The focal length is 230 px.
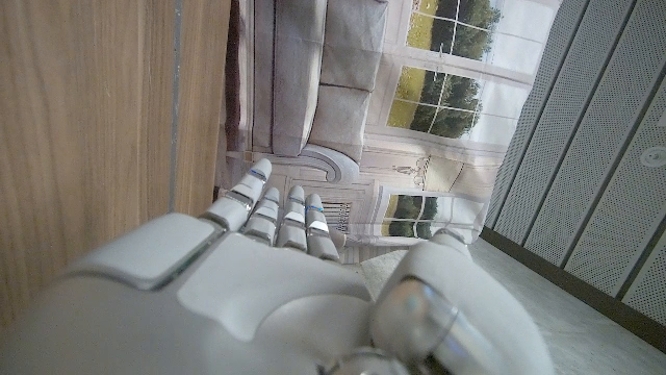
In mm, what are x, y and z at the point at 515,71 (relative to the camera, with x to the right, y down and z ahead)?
(515, -329, 664)

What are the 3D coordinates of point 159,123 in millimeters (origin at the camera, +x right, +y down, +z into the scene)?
(-243, -92, 318)

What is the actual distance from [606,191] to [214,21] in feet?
5.014

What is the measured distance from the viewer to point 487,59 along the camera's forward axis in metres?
0.636

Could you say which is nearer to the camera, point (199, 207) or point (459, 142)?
point (199, 207)

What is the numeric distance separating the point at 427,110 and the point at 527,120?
1117 millimetres

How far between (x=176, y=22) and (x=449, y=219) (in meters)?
0.844

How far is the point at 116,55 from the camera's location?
222 millimetres

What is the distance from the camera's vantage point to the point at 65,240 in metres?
0.197

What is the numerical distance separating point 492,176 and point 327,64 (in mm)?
629

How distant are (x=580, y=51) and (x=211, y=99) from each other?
5.651 ft

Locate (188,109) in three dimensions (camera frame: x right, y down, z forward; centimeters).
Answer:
(-25.7, -13.8, 40.4)

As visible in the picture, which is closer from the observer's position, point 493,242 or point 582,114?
point 582,114

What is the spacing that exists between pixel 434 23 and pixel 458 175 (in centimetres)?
41.2

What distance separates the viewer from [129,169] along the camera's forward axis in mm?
270

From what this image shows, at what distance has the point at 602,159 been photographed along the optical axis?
40.29 inches

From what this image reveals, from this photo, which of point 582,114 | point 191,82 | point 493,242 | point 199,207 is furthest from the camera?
point 493,242

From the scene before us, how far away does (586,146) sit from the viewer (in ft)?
3.546

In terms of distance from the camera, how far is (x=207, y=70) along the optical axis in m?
0.459

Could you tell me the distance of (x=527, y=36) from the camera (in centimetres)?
64.3

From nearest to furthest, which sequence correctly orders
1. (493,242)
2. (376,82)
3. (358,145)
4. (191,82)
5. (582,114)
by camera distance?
(191,82) < (376,82) < (358,145) < (582,114) < (493,242)

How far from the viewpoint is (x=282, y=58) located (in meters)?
0.593

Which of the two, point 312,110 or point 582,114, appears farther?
point 582,114
